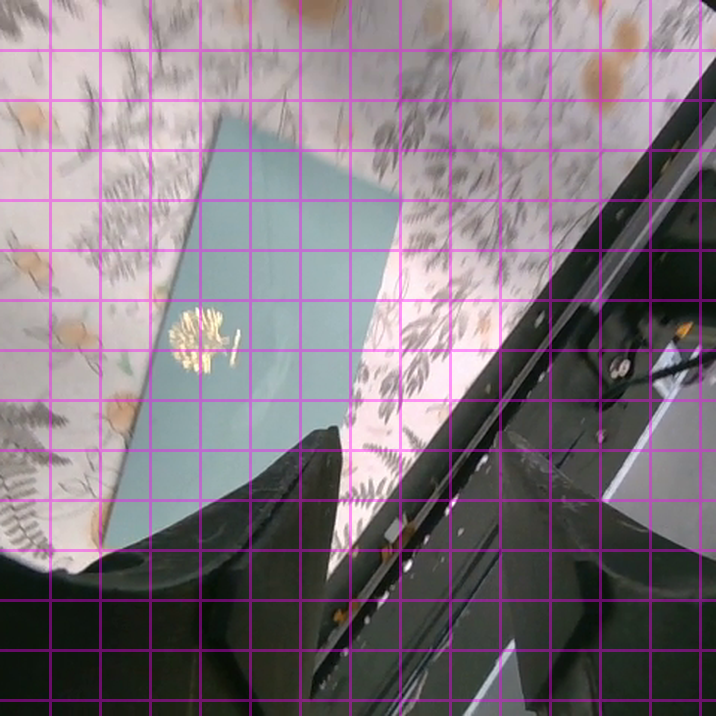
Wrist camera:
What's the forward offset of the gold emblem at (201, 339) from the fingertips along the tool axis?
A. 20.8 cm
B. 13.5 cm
B
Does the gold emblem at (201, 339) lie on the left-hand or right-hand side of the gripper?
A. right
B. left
B
